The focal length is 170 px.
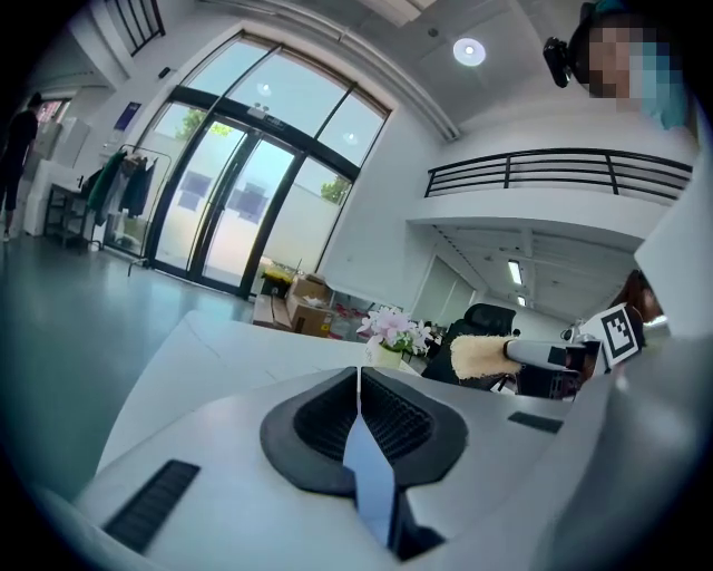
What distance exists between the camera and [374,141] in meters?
2.571

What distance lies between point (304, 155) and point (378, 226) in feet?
5.431

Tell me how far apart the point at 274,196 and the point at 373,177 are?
5.263 feet

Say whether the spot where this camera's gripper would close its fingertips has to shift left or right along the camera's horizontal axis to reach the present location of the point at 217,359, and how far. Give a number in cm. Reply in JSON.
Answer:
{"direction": "left", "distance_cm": 26.5}

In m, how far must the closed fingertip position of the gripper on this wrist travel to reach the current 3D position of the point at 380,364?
0.399

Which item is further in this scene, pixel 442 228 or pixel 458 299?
pixel 458 299

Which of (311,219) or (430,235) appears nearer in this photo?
(311,219)

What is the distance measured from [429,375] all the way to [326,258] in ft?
6.811

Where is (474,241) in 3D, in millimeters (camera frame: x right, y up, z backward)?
(2452, 898, -3058)

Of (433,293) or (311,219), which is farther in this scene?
(433,293)

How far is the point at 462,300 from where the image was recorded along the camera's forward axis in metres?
4.886

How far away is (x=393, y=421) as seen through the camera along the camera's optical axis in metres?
0.085

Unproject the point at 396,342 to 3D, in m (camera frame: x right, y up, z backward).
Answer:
(0.106, -0.159, -0.435)

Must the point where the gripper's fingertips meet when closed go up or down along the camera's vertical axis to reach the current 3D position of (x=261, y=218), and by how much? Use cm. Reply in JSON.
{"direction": "up", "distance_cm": 100.0}

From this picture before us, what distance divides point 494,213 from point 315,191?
2.567 meters

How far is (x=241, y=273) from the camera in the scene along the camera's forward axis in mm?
2165

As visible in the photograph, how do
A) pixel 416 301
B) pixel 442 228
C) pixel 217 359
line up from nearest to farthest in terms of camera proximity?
pixel 217 359
pixel 442 228
pixel 416 301

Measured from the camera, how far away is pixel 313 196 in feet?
7.947

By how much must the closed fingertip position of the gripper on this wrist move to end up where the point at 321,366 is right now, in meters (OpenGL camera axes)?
(-0.095, -0.149, -0.276)

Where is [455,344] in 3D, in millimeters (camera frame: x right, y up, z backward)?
(134, -82, -204)

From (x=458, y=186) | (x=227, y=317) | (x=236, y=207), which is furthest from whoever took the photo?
(x=458, y=186)

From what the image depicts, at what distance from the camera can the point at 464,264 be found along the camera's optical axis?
4308 millimetres

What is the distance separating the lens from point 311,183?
235.4 cm

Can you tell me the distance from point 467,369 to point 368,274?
8.979ft

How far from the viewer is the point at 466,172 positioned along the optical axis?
236.3 centimetres

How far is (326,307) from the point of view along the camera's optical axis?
206.0 centimetres

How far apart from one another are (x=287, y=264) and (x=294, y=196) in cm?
104.5
